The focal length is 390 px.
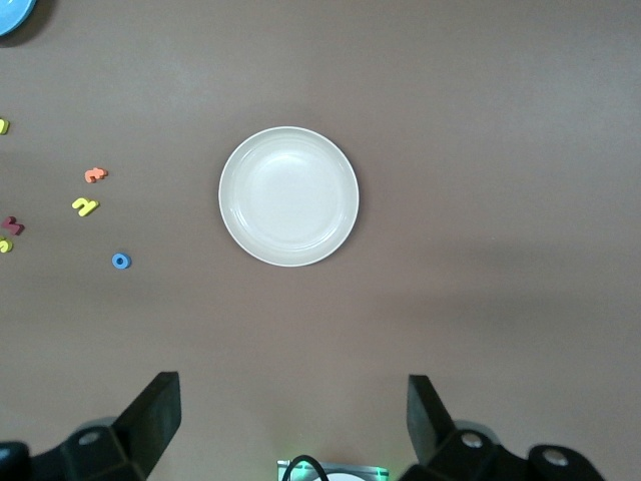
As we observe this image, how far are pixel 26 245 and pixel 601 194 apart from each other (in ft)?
2.877

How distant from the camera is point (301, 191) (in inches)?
22.25

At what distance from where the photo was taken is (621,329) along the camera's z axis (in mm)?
595

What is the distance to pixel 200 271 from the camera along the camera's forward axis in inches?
23.97

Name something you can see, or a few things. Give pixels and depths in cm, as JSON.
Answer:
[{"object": "beige plate", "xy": [288, 195], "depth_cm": 56.8}]

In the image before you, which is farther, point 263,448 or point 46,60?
point 263,448

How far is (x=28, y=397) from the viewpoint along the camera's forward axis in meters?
0.682

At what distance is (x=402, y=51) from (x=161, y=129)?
355mm

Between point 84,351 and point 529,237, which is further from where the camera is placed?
point 84,351

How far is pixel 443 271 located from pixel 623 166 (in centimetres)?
28.6

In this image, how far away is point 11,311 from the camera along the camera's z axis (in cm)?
64.2

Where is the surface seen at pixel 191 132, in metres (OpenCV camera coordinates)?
(-0.190, -0.158, 0.558)

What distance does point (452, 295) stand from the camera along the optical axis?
0.596 metres

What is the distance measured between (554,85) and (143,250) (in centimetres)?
64.0

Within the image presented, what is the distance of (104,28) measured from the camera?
1.737ft

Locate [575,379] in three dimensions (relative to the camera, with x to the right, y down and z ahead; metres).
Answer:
(0.407, 0.221, 0.619)

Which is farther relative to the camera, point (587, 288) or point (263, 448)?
point (263, 448)

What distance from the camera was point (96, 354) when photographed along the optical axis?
0.655 meters
